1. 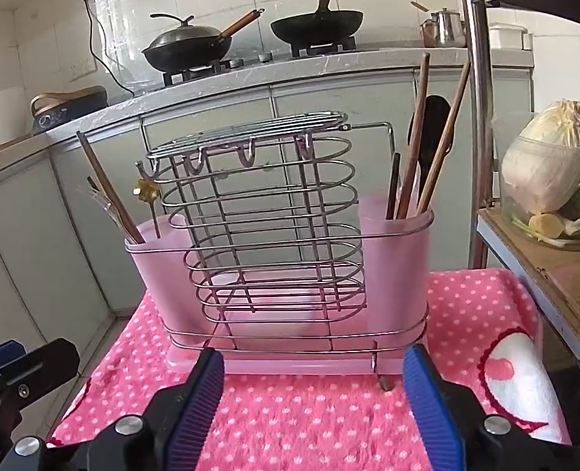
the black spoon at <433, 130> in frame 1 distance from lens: 0.258 m
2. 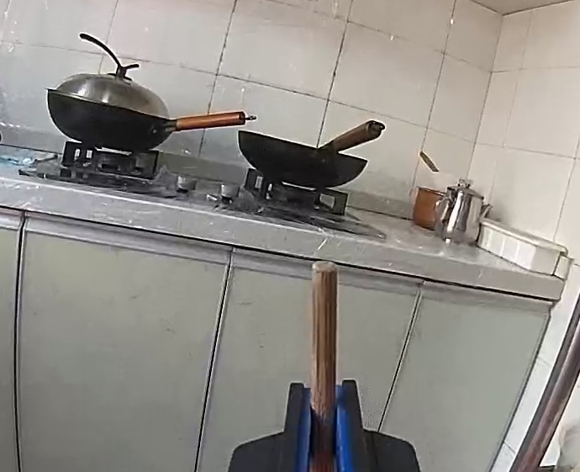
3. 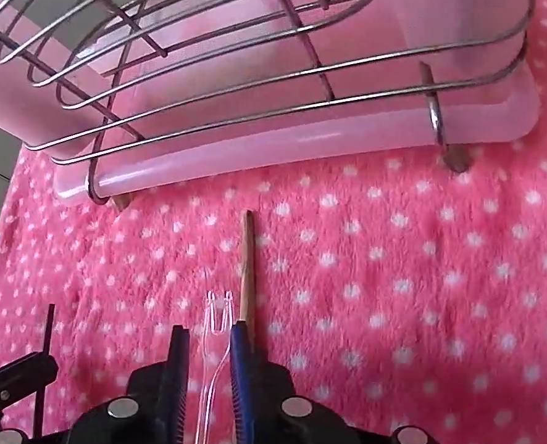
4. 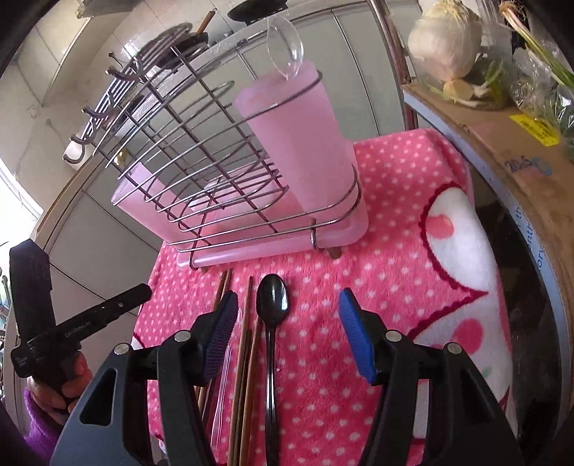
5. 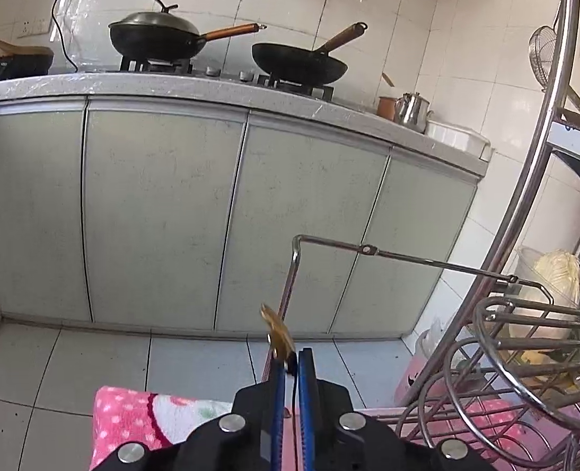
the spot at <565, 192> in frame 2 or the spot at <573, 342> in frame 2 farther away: the spot at <565, 192> in frame 2
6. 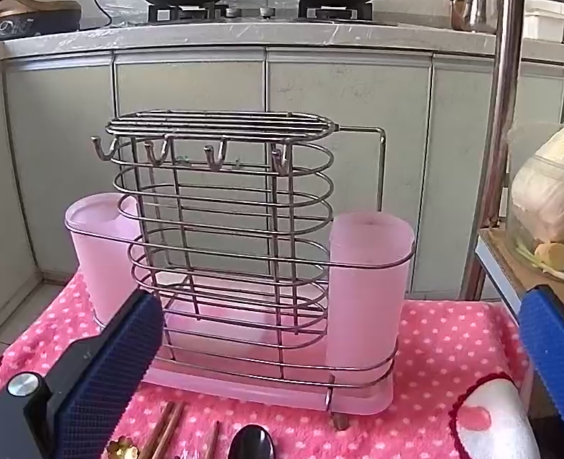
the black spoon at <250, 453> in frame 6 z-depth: 0.313 m
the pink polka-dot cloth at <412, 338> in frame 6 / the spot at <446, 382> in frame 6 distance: 0.070 m
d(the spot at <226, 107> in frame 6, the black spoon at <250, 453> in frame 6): 0.882 m
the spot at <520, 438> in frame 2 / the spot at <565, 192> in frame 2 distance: 0.647 m
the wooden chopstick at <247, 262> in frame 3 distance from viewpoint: 0.173 m
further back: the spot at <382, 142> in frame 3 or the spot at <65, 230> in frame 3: the spot at <65, 230> in frame 3
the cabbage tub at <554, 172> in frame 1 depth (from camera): 0.388 m
